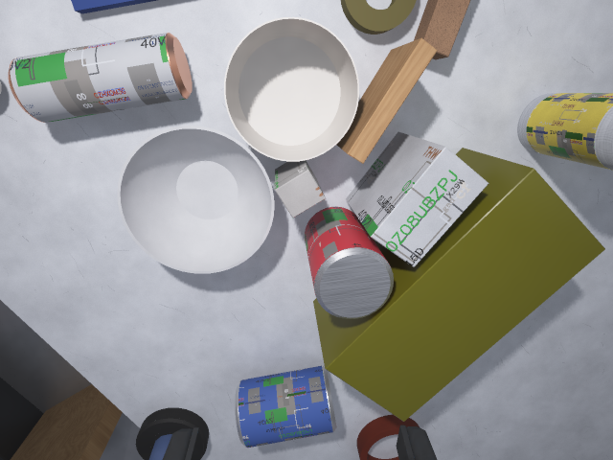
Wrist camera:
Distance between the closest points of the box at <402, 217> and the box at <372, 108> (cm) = 3.2
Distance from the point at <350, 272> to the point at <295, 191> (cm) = 7.9
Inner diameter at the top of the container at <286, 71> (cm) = 10.8
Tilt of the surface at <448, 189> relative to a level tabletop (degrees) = 0
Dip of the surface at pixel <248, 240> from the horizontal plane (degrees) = 60
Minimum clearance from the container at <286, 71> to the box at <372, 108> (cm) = 0.7
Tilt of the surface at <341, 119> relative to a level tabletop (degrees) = 84
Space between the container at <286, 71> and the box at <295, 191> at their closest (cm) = 0.3
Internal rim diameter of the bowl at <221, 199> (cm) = 13.4
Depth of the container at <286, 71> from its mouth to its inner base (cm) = 5.9
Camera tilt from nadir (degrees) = 21
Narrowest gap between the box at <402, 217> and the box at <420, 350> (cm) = 0.9
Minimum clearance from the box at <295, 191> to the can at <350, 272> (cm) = 3.4
